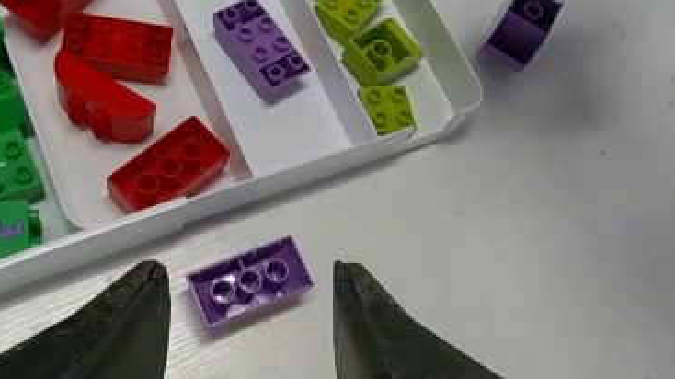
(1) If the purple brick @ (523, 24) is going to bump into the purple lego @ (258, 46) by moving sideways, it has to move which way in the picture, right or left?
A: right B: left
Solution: B: left
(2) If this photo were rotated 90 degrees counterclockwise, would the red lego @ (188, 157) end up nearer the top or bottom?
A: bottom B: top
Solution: A: bottom
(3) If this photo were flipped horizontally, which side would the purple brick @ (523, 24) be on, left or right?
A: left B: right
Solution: A: left
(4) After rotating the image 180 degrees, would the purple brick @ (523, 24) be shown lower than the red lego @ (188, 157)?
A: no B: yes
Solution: B: yes
